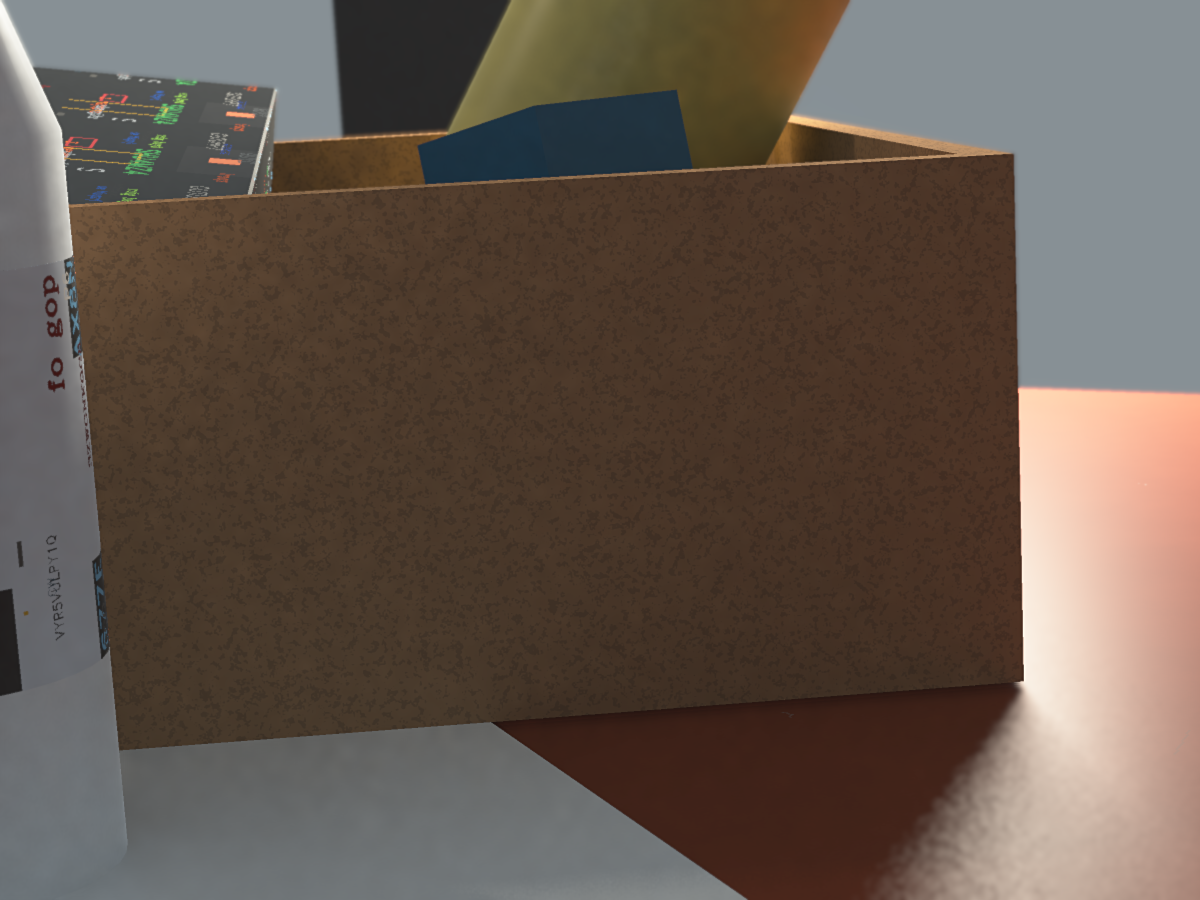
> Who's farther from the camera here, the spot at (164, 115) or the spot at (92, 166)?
The spot at (164, 115) is the more distant one.
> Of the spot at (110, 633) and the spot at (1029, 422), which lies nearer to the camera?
The spot at (110, 633) is nearer.
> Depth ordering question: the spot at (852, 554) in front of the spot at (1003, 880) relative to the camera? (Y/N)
N.
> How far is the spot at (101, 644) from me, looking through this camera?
Estimated at 42.7 cm.
